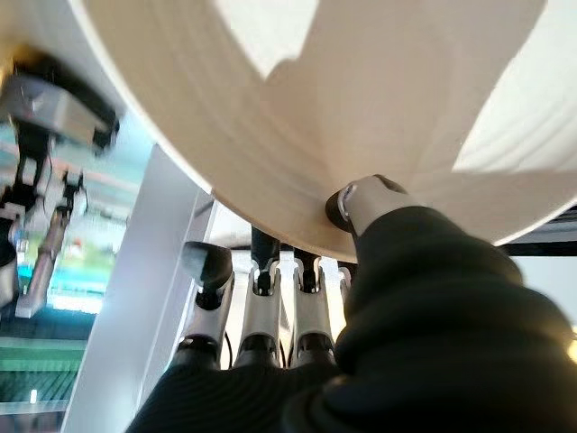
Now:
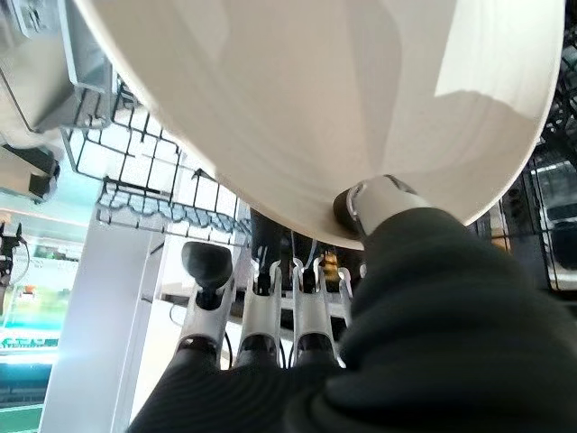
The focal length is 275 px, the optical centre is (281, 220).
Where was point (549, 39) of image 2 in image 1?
out of view
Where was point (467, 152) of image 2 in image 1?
out of view
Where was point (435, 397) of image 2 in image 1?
on the gripper
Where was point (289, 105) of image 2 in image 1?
out of view
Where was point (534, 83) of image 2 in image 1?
out of view
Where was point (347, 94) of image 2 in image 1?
out of view
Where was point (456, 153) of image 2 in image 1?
out of view
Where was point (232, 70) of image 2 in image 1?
out of view
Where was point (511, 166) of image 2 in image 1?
out of view
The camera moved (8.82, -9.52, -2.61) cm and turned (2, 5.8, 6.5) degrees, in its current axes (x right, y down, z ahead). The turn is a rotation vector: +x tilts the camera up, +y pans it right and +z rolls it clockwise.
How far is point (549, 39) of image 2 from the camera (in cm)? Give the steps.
Same point in image 1: out of view, so can't triangulate
Depth by eye ≈ 11.5 cm
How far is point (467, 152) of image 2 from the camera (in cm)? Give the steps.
Same point in image 1: out of view, so can't triangulate
Depth by eye ≈ 13.2 cm
